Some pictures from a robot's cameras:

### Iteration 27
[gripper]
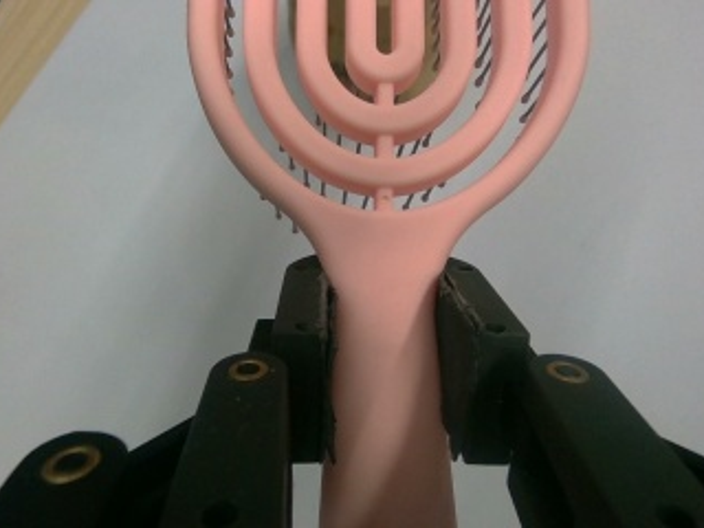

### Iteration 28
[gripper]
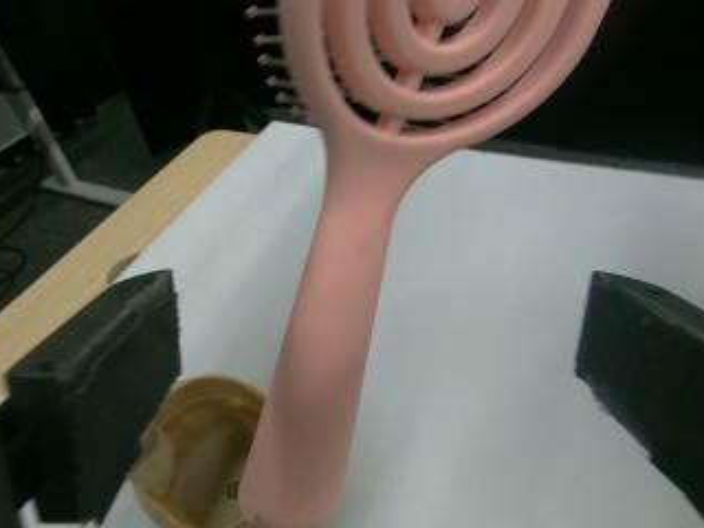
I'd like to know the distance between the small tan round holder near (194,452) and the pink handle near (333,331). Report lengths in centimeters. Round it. 16cm.
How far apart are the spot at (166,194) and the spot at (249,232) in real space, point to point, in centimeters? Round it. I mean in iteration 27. 5cm.
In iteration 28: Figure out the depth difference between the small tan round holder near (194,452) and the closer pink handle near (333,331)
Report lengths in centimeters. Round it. 12cm.
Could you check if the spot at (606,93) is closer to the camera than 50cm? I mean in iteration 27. Yes.
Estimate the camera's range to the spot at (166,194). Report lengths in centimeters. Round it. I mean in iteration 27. 26cm.
